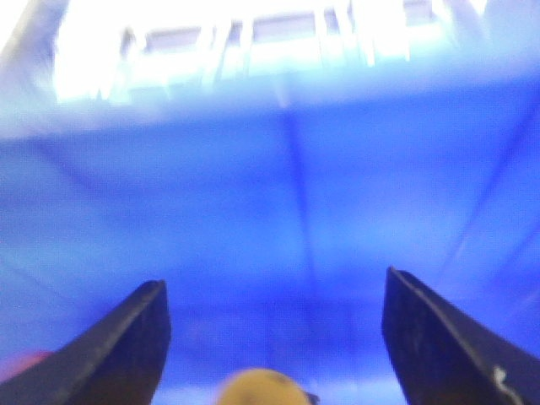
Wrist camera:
[INFO] viewer distance to point (339, 324): 9.7in.
[INFO] 3D distance between point (339, 324) and point (148, 222): 5.3in.
[INFO] camera-to-point (377, 333) distance: 9.5in.
[INFO] less depth (point (341, 116) vs point (137, 328)): Point (137, 328).
